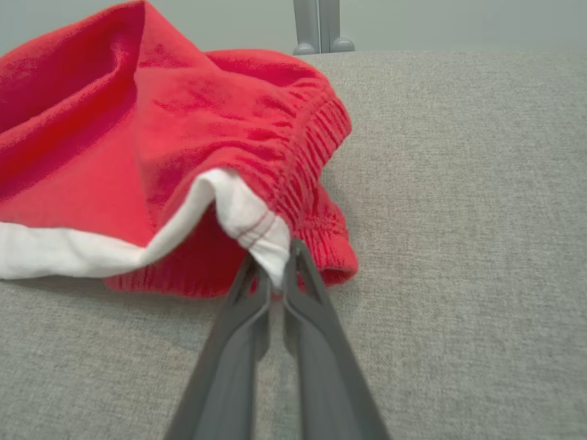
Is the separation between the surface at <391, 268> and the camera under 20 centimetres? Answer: Yes.
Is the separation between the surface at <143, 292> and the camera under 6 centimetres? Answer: No.
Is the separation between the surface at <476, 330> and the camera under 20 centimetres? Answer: Yes.
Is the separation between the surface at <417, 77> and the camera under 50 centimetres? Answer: Yes.
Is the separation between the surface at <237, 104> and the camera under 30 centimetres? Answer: Yes.
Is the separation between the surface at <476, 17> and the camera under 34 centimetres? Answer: No.
